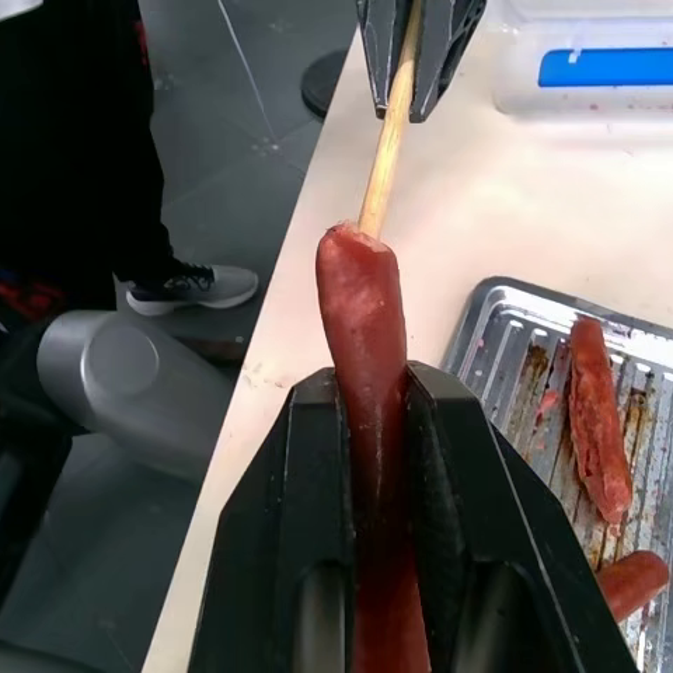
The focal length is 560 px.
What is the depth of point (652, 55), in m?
0.328
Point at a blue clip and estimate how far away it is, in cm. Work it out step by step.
Position in the image: (648, 63)
Edges: (667, 48), (667, 86)
Size in the image = 86 − 48 = 38 px
Real size ≈ 2.2 cm
Depth = focal length × real size ÷ size in the image = 560 × 2.2 ÷ 38 = 32.4 cm
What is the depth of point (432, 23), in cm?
11.7
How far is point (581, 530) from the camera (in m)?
0.225
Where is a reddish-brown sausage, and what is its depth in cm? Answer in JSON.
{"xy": [361, 330], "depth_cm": 8.4}
